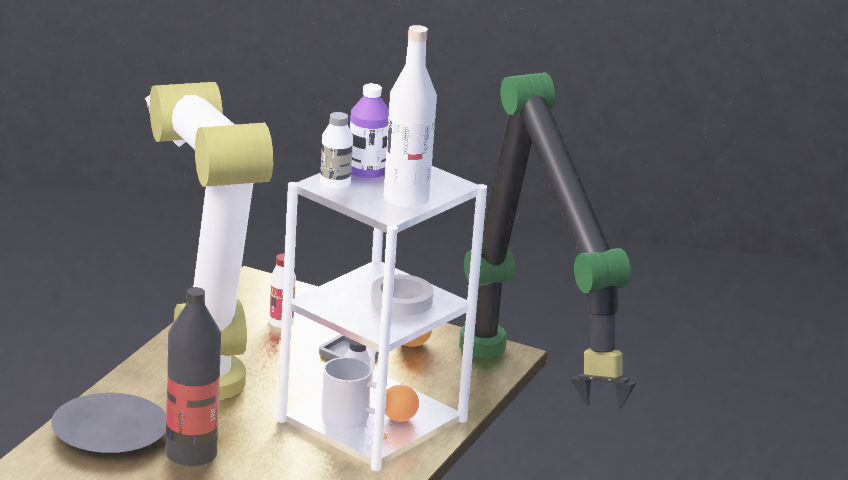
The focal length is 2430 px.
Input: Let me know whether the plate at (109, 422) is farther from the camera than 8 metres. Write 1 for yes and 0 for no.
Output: 0
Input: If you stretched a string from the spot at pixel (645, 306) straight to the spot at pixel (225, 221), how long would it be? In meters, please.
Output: 2.84 metres
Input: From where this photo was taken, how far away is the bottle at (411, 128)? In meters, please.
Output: 3.95 metres
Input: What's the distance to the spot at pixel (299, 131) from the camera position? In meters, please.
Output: 7.05 metres
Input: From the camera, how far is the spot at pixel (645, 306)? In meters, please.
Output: 6.76 metres
